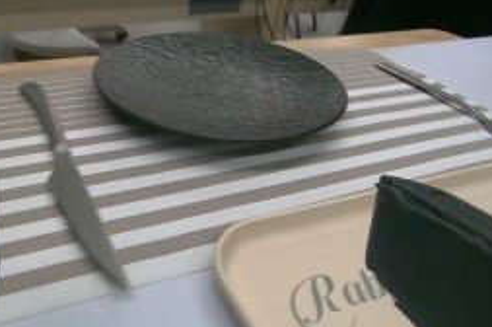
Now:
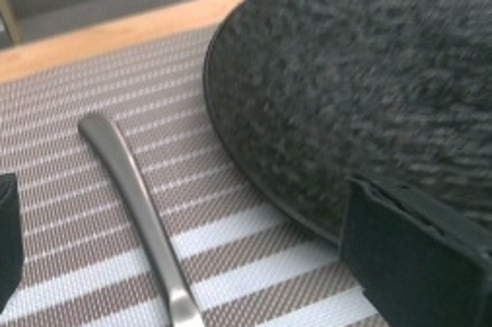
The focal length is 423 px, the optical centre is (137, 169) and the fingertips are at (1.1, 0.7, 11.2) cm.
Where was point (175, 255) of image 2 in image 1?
[64, 135]
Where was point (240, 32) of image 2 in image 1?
[116, 52]
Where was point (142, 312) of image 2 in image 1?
[38, 155]
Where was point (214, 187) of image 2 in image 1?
[96, 116]
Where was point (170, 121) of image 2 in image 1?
[76, 92]
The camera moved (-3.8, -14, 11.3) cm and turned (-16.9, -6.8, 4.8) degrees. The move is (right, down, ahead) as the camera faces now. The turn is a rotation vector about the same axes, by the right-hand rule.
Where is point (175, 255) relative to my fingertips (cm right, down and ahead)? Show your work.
In image 1: (64, 135)
Lens distortion: small
Corrected for the turn = (64, 135) rotated by (16.9, 6.8, -4.8) degrees = (104, 9)
Disparity in y = 9 - 255 = -246 px
Pixels from centre = 9 - 169 = -160 px
Depth = (focal length * move down - pixels from centre * move ahead) / disparity = (423 * (-14) - (-160) * 11.3) / (-246) = (-5922 - (-1808)) / (-246) = -4114 / (-246) = 16.7 cm
Right of the camera = (x - centre x) * depth / focal length = (175 - 137) * 16.7 / 423 = 1.5 cm
Down from the camera = (y - centre y) * depth / focal length = (255 - 169) * 16.7 / 423 = 3.4 cm
Offset = (right, down, depth) - fingertips = (1.5, 3.4, 16.7) - (1.1, 0.7, 11.2) = (0.4, 2.7, 5.5) cm
Is that point where the fingertips would close? no
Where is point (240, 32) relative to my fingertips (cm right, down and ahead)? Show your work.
In image 1: (116, 52)
Lens distortion: small
Corrected for the turn = (116, 52) rotated by (16.9, 6.8, -4.8) degrees = (150, -99)
Disparity in y = -99 - 32 = -131 px
Pixels from centre = -99 - 169 = -268 px
Depth = (focal length * move down - pixels from centre * move ahead) / disparity = (423 * (-14) - (-268) * 11.3) / (-131) = (-5922 - (-3028.4)) / (-131) = -2893.6 / (-131) = 22.1 cm
Right of the camera = (x - centre x) * depth / focal length = (240 - 137) * 22.1 / 423 = 5.4 cm
Down from the camera = (y - centre y) * depth / focal length = (32 - 169) * 22.1 / 423 = -7.2 cm
Offset = (right, down, depth) - fingertips = (5.4, -7.2, 22.1) - (1.1, 0.7, 11.2) = (4.3, -7.9, 10.9) cm
Is that point where the fingertips would close? no
